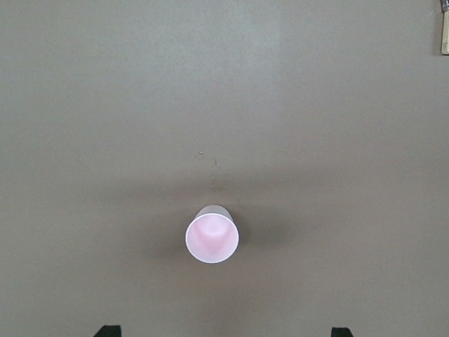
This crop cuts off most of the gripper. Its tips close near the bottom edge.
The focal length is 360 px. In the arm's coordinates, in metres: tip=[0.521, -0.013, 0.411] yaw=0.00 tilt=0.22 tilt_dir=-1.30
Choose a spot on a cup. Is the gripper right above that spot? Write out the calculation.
Cup: pixel (212, 234)
Spot straight below the gripper: (227, 161)
Gap right in the image ≈ -0.027 m
Gap up in the image ≈ -0.104 m
Image right, in the arm's axes = (cos(yaw), sin(yaw)) = (cos(0.00), sin(0.00)) = (1.000, 0.000)
Image up, in the arm's axes = (-sin(yaw), cos(yaw)) = (0.000, 1.000)
Move = gap right * image right + gap up * image up = -0.027 * (1.000, 0.000) + (-0.104) * (0.000, 1.000) = (-0.027, -0.104) m
Goal = tip + move = (0.521, -0.013) + (-0.027, -0.104) = (0.494, -0.117) m
Distance to move = sqrt((-0.027)^2 + (-0.104)^2) = 0.107 m
Lined up (within 0.02 m)? 0.107 >= 0.02, so no
